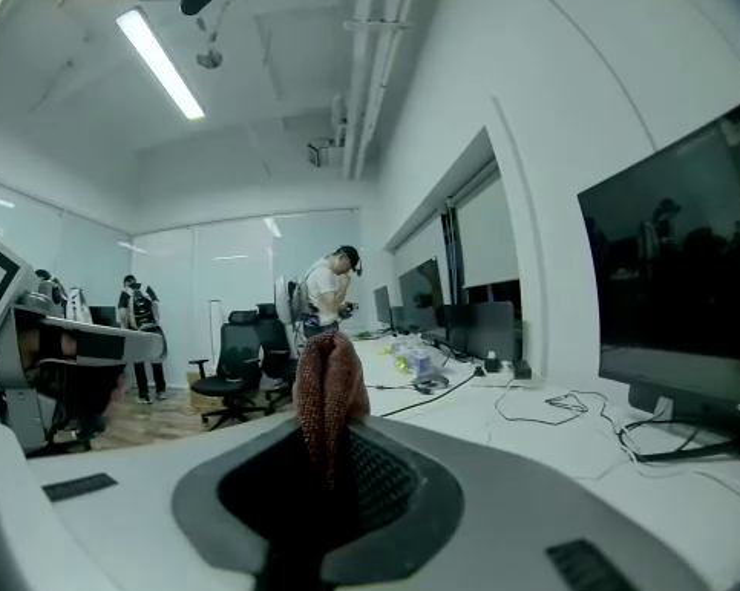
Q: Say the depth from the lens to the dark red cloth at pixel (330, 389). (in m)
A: 0.09 m
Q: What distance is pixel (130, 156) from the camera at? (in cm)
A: 212 cm
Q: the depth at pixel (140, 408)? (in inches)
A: 64 in
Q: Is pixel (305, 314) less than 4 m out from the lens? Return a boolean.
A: True
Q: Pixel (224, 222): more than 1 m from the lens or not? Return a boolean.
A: True
